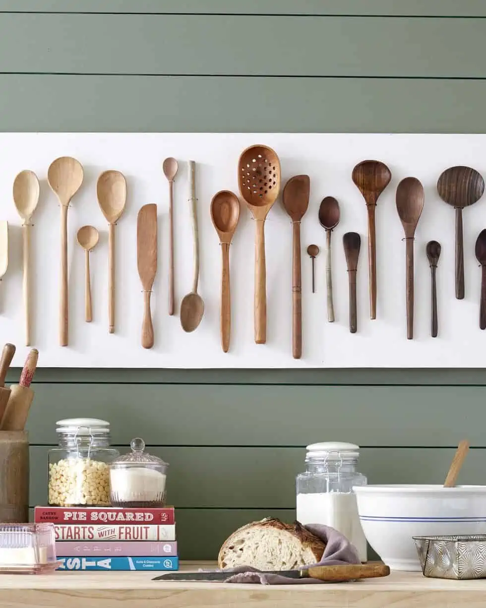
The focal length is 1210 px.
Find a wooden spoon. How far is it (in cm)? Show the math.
Pixel: (260, 207)
Edges: (258, 145), (262, 342)
Apparent span = √((262 - 258)² + (342 - 145)²) = 197 px
Physical span ≈ 37.1 cm
Distance from the camera = focal length · physical span / apparent span = 1210 · 37.1 / 197 = 227.9 cm
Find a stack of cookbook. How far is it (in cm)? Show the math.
Pixel: (112, 538)
Edges: (35, 521), (176, 544)
Apparent span = √((176 - 35)² + (544 - 521)²) = 143 px
Physical span ≈ 23.3 cm
Distance from the camera = focal length · physical span / apparent span = 1210 · 23.3 / 143 = 197.2 cm
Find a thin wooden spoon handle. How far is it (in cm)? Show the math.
Pixel: (297, 293)
Edges: (295, 222), (297, 358)
Apparent span = √((297 - 295)² + (358 - 222)²) = 136 px
Physical span ≈ 25.3 cm
Distance from the camera = focal length · physical span / apparent span = 1210 · 25.3 / 136 = 225.1 cm
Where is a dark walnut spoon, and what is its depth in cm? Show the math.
Pixel: (370, 192)
Edges: (372, 160), (373, 317)
Apparent span = √((373 - 372)² + (317 - 160)²) = 157 px
Physical span ≈ 29.7 cm
Distance from the camera = focal length · physical span / apparent span = 1210 · 29.7 / 157 = 228.9 cm
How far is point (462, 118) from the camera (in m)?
2.34
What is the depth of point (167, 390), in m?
2.28
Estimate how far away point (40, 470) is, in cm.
225.3
